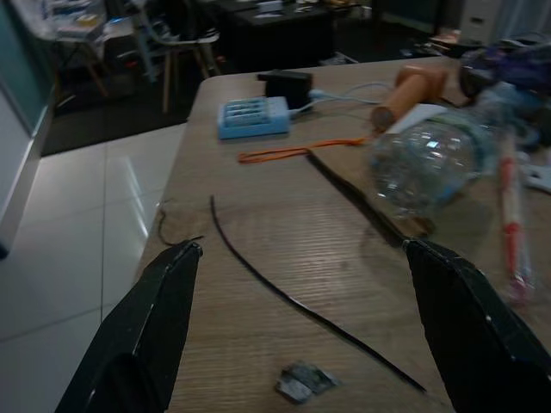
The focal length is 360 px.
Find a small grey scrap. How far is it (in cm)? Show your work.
Position in the image: (302, 382)
Edges: (282, 372), (321, 393)
Span in the image = √((321 − 282)² + (393 − 372)²) = 44 px
Physical span ≈ 2.3 cm
Depth = focal length × physical span / span in the image = 360 × 2.3 / 44 = 18.8 cm
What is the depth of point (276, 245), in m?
0.265
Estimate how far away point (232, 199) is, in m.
0.314
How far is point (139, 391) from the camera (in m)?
0.069
